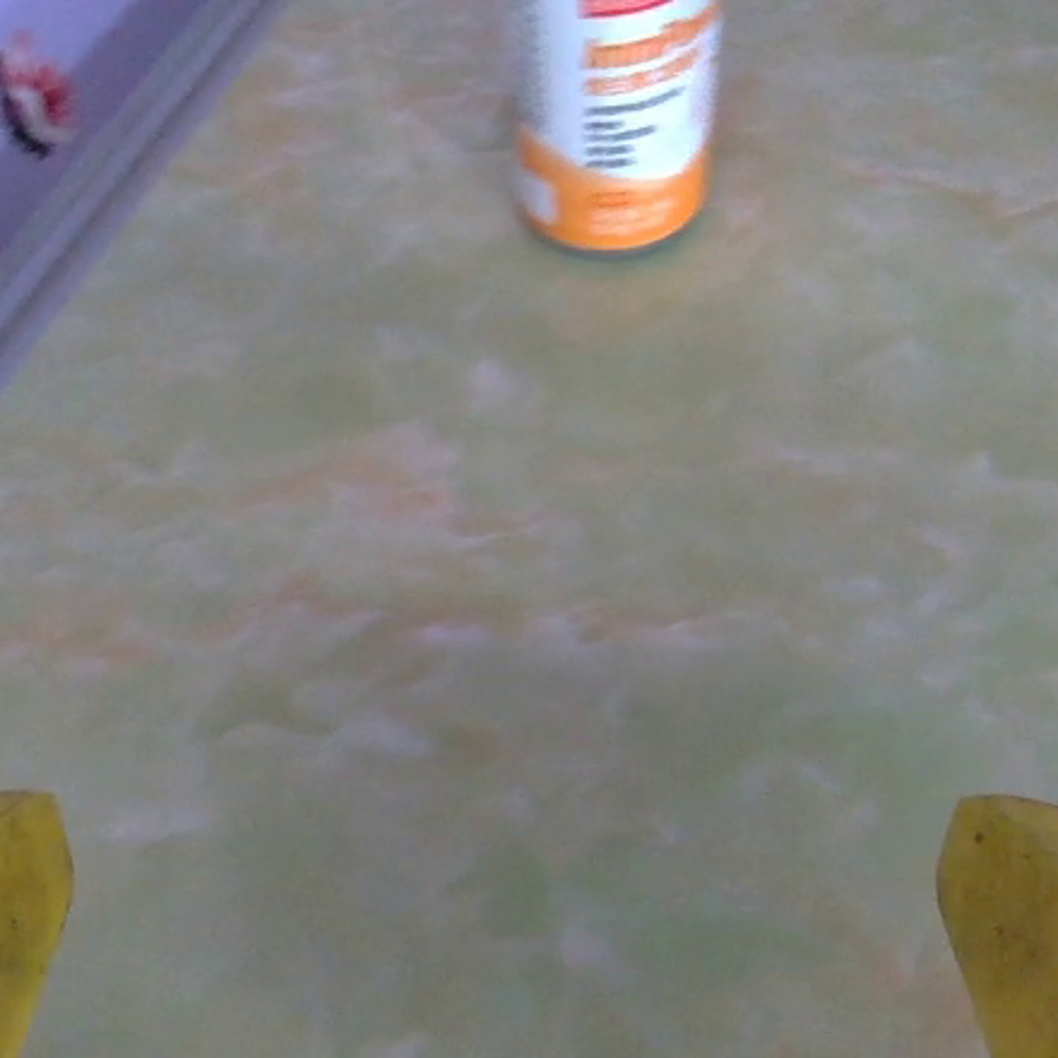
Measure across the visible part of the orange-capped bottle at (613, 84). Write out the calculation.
Real size ≈ 4.8 cm
Edge pixels: (520, 84), (717, 84)
Size in pixels = 717 - 520 = 197 px
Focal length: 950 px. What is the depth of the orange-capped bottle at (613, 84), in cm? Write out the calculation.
Depth = focal length × real size / size in pixels = 950 × 4.8 / 197 = 23.1 cm
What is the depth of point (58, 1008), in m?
0.172
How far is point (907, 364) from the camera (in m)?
0.228
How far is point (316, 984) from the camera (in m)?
0.169
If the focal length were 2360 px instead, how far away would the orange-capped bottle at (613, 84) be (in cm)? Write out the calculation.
Depth = focal length × real size / size in pixels = 2360 × 4.8 / 197 = 57.5 cm
